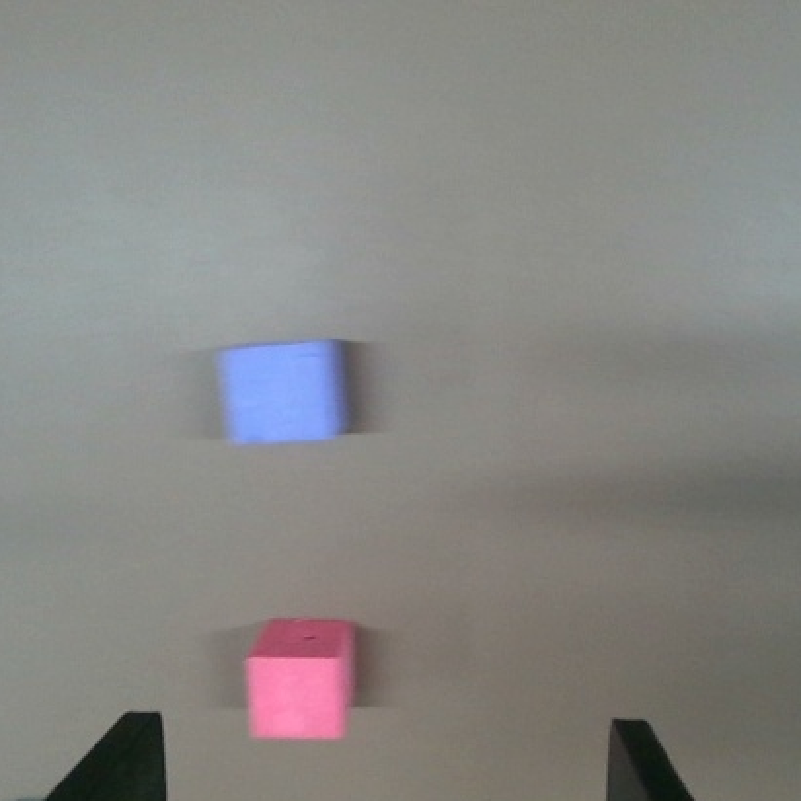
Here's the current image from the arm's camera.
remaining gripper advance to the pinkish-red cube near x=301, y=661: 322mm
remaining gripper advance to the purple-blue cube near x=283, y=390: 297mm
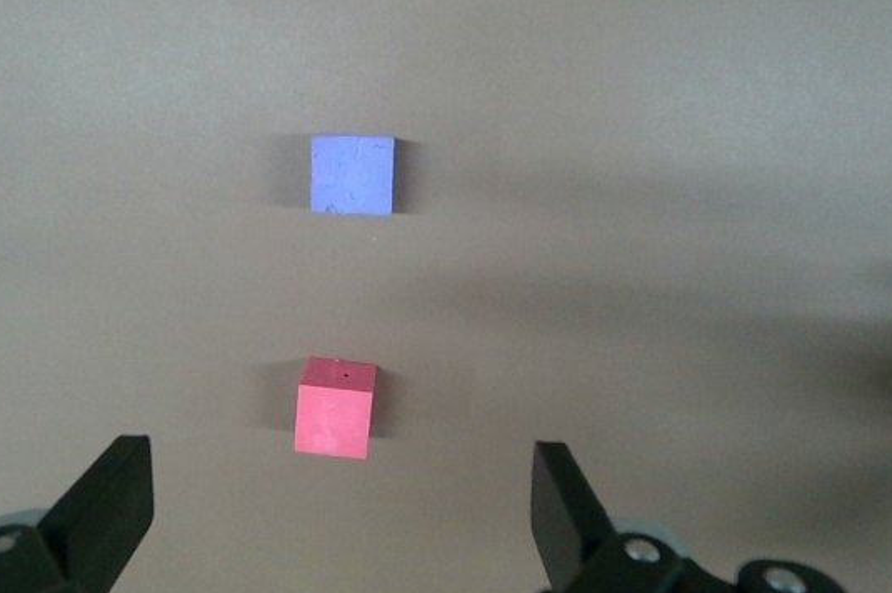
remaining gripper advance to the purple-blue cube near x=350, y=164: 330mm
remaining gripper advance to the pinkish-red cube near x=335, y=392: 347mm
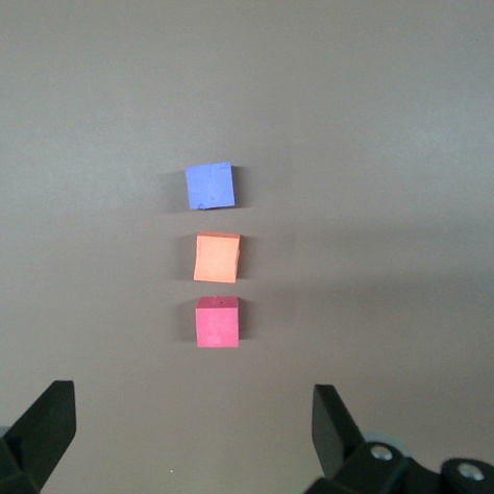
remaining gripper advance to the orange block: 402mm
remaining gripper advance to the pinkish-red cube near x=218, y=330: 409mm
